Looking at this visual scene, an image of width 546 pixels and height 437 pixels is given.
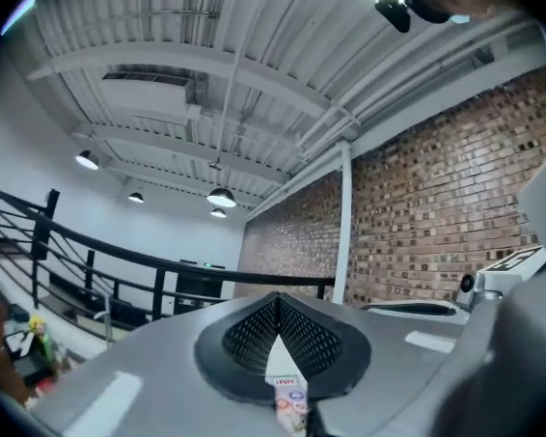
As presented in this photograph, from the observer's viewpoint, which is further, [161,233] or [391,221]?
[161,233]

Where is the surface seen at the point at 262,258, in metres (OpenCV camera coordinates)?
(-0.261, 1.003, 3.596)

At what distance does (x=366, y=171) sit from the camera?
1.385 metres

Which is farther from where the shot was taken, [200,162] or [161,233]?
[161,233]

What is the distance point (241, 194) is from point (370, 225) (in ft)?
14.043

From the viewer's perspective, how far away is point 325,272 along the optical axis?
159.0 cm

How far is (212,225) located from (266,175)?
331.6 centimetres

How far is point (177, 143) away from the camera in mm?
2478

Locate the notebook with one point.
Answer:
[290,404]

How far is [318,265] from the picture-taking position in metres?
1.726

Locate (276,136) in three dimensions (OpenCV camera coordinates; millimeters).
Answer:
(43, -1204, 1981)

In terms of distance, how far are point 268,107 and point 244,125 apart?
421 mm

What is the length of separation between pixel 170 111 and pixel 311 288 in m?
2.983

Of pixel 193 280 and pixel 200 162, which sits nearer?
pixel 200 162

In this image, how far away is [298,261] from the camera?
2161 millimetres

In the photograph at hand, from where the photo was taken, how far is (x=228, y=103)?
5.665 feet

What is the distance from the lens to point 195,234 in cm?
503.6

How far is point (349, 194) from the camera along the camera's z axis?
1.369 meters
